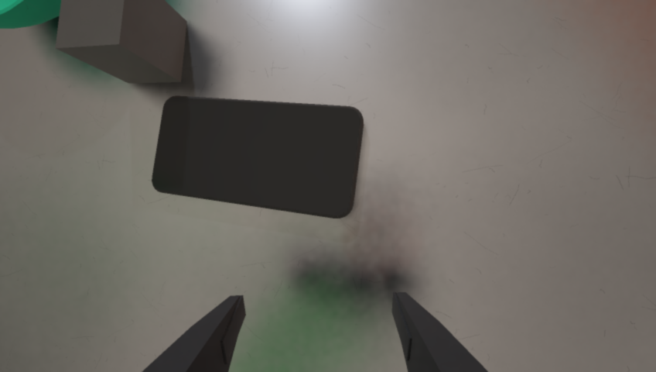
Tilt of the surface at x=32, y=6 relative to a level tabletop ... 74 deg
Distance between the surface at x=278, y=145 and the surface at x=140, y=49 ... 10.3 cm
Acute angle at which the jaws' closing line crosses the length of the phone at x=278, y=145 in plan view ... 9 deg
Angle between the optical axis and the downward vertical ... 12 deg
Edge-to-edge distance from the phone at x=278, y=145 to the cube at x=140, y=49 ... 1.3 cm
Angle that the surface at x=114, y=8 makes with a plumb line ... 90 deg
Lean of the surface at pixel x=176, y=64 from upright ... 0 deg
